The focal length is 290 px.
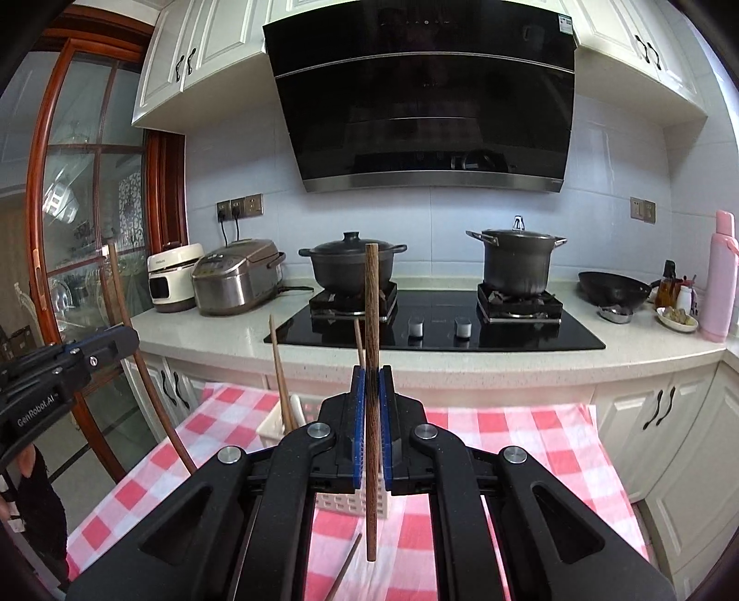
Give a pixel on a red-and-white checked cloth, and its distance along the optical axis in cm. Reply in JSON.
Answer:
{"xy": [548, 442], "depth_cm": 38.1}

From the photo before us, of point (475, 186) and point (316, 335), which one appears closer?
point (316, 335)

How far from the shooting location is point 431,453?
0.236 feet

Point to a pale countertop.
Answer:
(646,358)

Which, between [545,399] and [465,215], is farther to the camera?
[465,215]

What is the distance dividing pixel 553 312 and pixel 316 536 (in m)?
0.697

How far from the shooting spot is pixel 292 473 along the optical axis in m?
0.061

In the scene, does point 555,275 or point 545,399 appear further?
point 555,275

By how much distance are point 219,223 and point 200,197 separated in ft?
0.630

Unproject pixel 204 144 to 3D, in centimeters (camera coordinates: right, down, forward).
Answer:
(-80.0, -77.5, 103.9)

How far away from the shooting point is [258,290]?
88.7 cm

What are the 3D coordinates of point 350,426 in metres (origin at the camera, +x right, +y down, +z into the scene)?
(-0.006, 0.037, 0.082)

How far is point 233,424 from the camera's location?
0.486 meters

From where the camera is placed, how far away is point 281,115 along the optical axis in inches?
37.15

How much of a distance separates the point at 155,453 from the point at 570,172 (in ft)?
4.834

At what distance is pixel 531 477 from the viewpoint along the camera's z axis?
0.183 ft

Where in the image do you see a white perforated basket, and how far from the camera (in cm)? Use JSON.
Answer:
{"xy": [277, 423], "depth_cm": 31.0}

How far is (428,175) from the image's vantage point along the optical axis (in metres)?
0.838

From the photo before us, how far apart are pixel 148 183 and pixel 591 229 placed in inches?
78.34

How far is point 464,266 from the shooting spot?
3.305 feet
